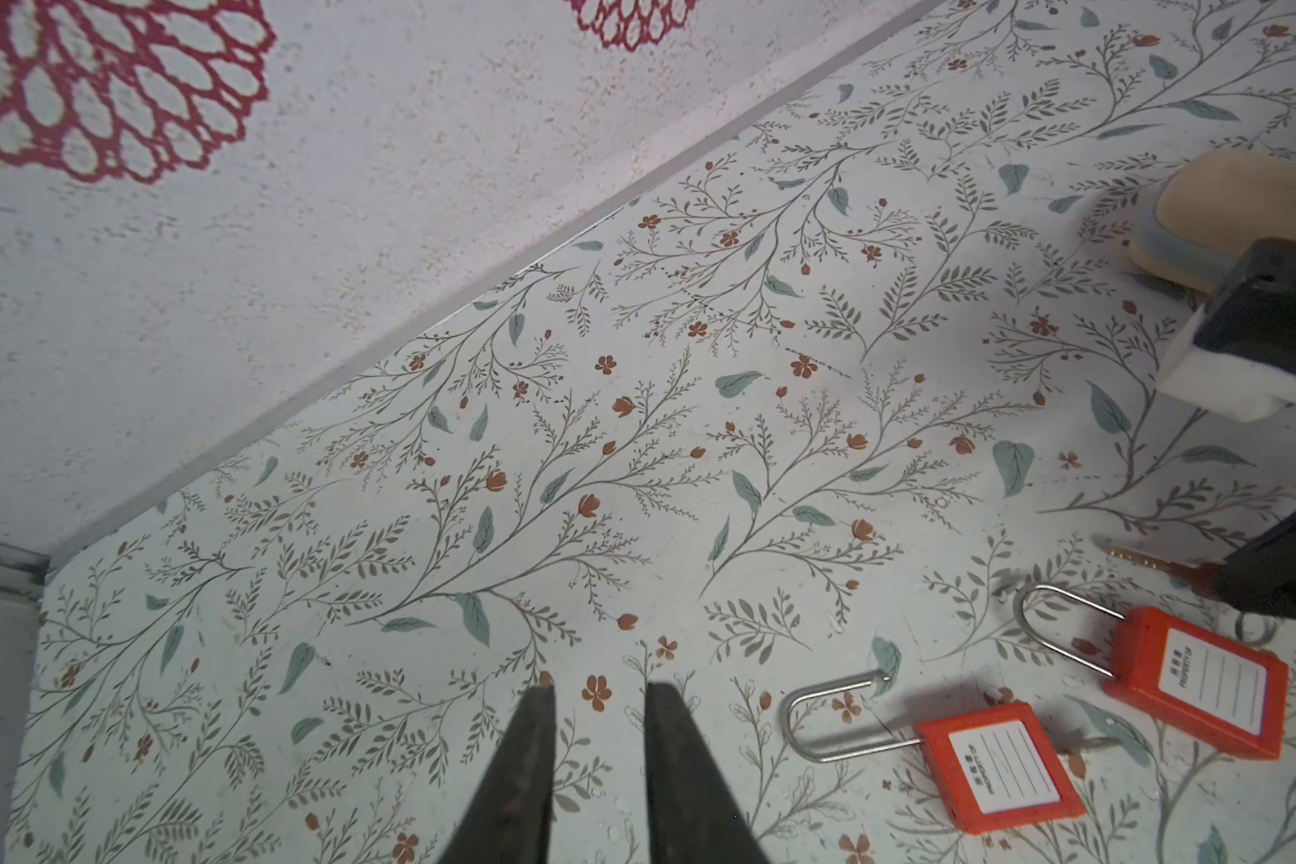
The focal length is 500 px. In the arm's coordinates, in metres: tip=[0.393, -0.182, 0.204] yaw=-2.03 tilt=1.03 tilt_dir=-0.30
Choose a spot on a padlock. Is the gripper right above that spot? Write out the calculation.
Padlock: at (1172, 673)
Going straight down, the gripper lands at: (692, 733)
Offset right in the picture ~ 0.204 m
Offset up in the picture ~ 0.017 m
Picture right, in the arm's axes = (cos(yaw), sin(yaw)) = (cos(-2.03), sin(-2.03)) = (-0.443, -0.896)
Picture up, in the arm's axes = (-sin(yaw), cos(yaw)) = (0.896, -0.443)
Move = offset right * picture right + offset up * picture up = 0.204 * (-0.443, -0.896) + 0.017 * (0.896, -0.443) = (-0.075, -0.190) m
New position = tip + move = (0.393, -0.182) + (-0.075, -0.190) = (0.318, -0.372) m
Length of the move = sqrt((-0.075)**2 + (-0.190)**2) = 0.204 m
Lined up (within 0.02 m)? 0.204 >= 0.02, so no
